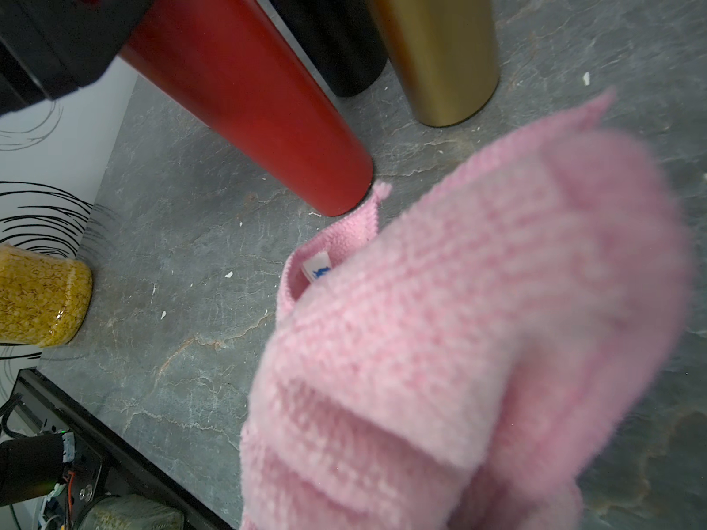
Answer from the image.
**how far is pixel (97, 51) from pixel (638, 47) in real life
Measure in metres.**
approx. 0.272 m

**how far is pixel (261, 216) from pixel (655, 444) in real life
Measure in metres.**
approx. 0.311 m

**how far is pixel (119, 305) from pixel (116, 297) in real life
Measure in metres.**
approx. 0.022 m

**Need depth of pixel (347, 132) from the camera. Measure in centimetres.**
approx. 21.7 cm

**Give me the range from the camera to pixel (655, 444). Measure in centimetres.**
approx. 14.0 cm

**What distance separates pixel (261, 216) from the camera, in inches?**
approx. 12.1 in

